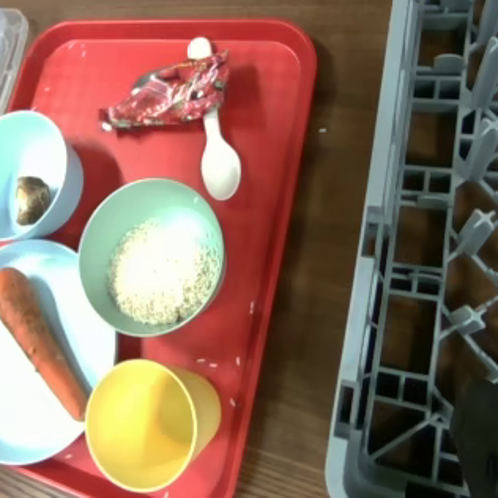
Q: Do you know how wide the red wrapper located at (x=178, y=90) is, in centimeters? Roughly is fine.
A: 5
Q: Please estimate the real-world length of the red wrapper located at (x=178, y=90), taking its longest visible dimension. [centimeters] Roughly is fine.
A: 12
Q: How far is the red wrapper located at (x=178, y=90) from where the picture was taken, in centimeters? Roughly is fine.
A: 44
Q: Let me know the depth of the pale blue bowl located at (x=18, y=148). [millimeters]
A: 469
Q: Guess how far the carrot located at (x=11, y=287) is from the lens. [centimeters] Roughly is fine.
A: 43
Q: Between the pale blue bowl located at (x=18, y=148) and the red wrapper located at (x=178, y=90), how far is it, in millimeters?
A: 160
